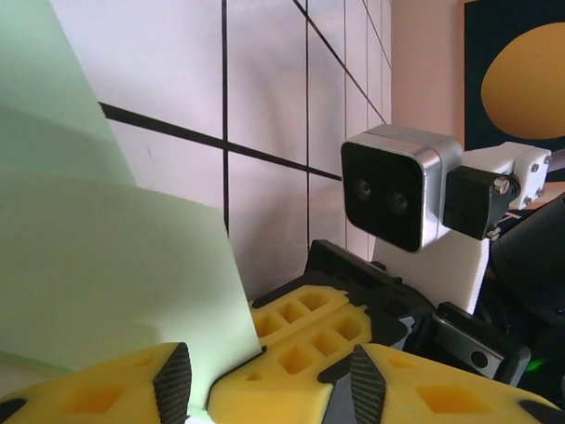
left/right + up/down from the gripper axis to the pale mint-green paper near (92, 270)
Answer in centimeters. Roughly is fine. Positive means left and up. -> (5, 2)
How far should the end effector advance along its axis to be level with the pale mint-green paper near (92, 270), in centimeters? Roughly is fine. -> 1
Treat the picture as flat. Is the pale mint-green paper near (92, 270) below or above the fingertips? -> above
